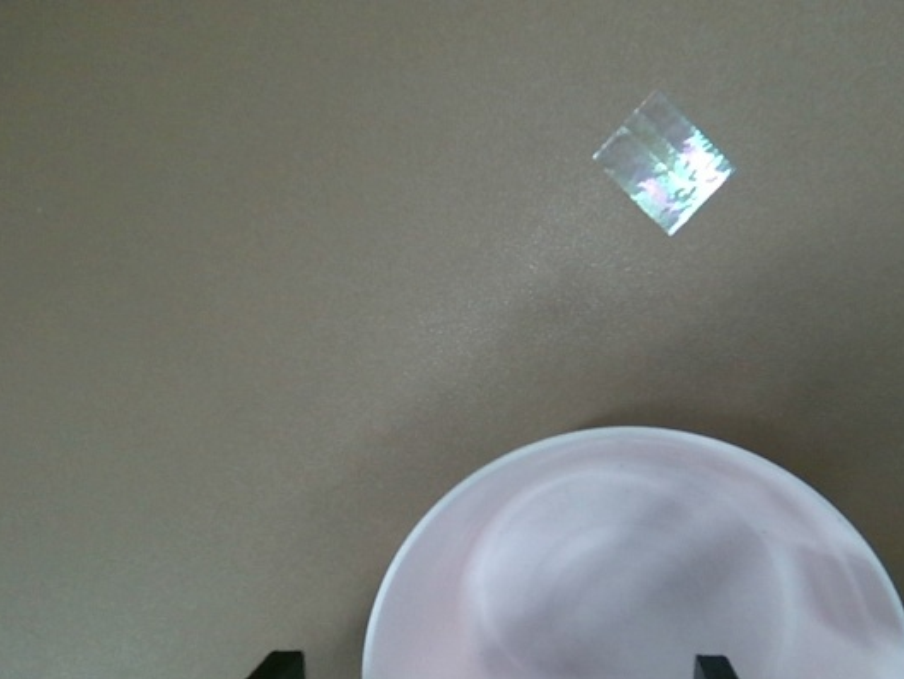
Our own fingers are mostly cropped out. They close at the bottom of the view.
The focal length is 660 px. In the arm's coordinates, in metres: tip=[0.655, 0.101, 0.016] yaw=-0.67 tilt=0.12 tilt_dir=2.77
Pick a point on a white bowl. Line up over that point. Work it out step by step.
White bowl: pixel (551, 602)
Where the gripper would land: (515, 631)
Error right in the picture ≈ 0.010 m
Error up in the picture ≈ 0.008 m
Picture right, in the arm's axes = (cos(yaw), sin(yaw)) = (cos(-0.67), sin(-0.67)) = (0.784, -0.621)
Picture up, in the arm's axes = (-sin(yaw), cos(yaw)) = (0.621, 0.784)
Move = error right × picture right + error up × picture up = 0.010 × (0.784, -0.621) + 0.008 × (0.621, 0.784) = (0.013, 0.000) m
Goal = tip + move = (0.655, 0.101) + (0.013, 0.000) = (0.668, 0.101) m
Length of the move = √(0.013² + 0.000²) = 0.013 m
Already lined up (within 0.02 m)? 0.013 < 0.02, so yes
